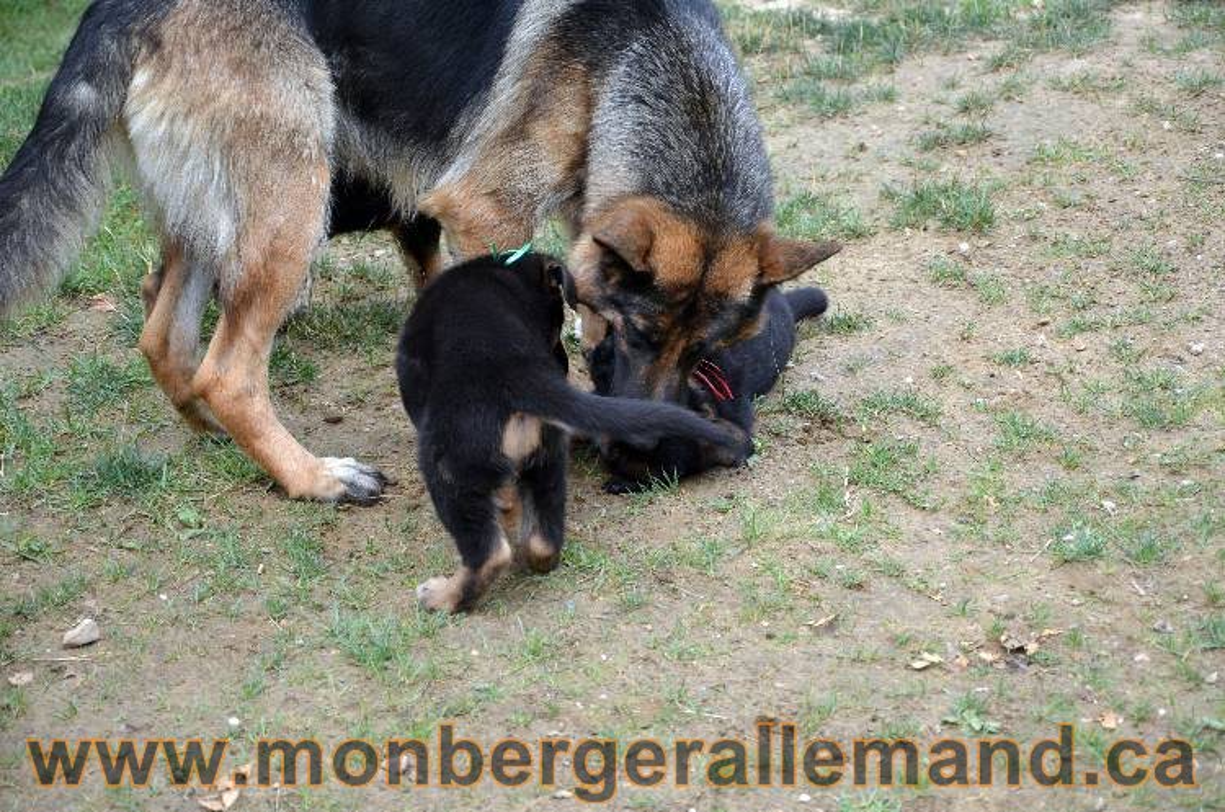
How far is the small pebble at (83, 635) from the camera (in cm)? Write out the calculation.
Edge pixels: (61, 642), (99, 627)
Physical size ~ 14.2 cm
Size in pixels = sqrt((99 - 61)**2 + (642 - 627)**2) = 41 px
Focal length ~ 1310 px
Depth = focal length * physical size / size in pixels = 1310 * 14.2 / 41 = 453.7 cm
